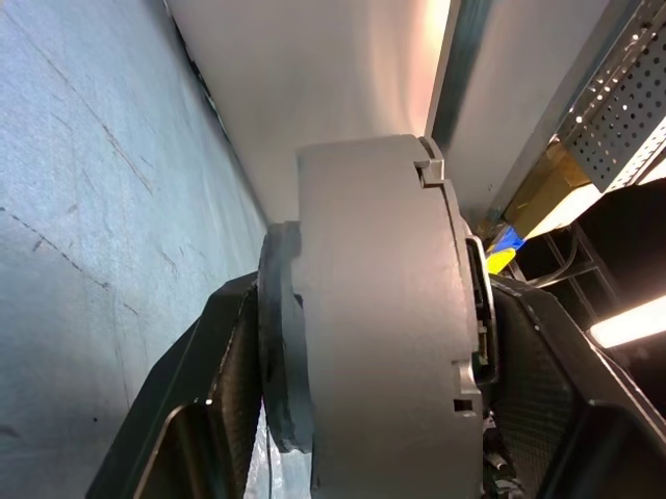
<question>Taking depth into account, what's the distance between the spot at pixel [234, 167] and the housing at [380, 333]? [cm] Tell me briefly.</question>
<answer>Going straight from the spot at pixel [234, 167] to the housing at [380, 333] covers 56.4 centimetres.</answer>
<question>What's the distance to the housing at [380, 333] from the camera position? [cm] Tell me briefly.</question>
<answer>The z-distance from the camera to the housing at [380, 333] is 7.0 centimetres.</answer>
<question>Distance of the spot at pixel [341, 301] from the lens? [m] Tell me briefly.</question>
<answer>Measured from the camera, the spot at pixel [341, 301] is 0.071 metres away.</answer>
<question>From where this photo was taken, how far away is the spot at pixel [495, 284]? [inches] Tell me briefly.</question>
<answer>The camera is separated from the spot at pixel [495, 284] by 3.4 inches.</answer>
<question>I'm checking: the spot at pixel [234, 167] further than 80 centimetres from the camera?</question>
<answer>no</answer>
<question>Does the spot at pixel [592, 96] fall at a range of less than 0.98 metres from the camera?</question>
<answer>yes</answer>
